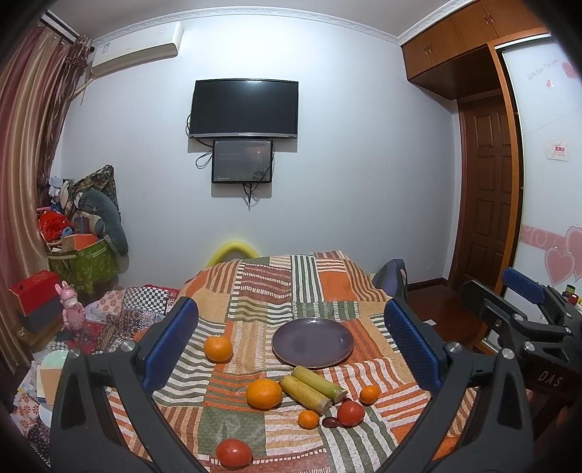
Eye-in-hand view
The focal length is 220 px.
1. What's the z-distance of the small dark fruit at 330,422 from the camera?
About 25.8 centimeters
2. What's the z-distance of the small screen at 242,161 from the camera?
About 135.8 centimeters
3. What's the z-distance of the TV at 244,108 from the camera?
About 129.0 centimeters
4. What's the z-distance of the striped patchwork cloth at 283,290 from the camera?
About 73.9 centimeters
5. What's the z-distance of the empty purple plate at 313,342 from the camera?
About 50.2 centimeters
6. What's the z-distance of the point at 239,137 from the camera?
About 134.4 centimeters
